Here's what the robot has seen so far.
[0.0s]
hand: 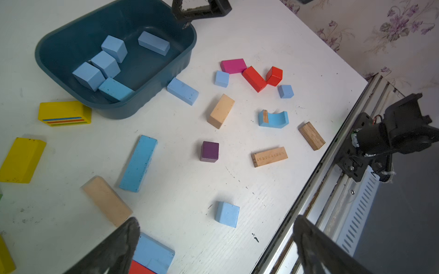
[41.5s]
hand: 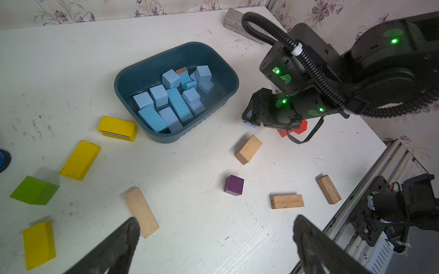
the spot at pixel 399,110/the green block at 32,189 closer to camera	The spot at pixel 399,110.
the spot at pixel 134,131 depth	30.5 centimetres.
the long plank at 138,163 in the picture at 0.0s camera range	25.9 centimetres.
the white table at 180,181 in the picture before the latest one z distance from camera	27.9 centimetres.
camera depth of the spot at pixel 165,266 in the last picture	25.4 centimetres.
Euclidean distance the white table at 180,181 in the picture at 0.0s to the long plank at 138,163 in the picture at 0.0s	7.7 centimetres.
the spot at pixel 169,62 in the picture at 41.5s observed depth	36.8 centimetres.
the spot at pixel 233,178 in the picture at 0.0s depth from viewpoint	30.4 centimetres.
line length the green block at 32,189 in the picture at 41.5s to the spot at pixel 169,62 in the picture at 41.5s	31.6 centimetres.
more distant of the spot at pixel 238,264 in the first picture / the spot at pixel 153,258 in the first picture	The spot at pixel 238,264 in the first picture.
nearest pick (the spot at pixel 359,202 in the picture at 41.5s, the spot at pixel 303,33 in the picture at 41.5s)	The spot at pixel 303,33 in the picture at 41.5s.
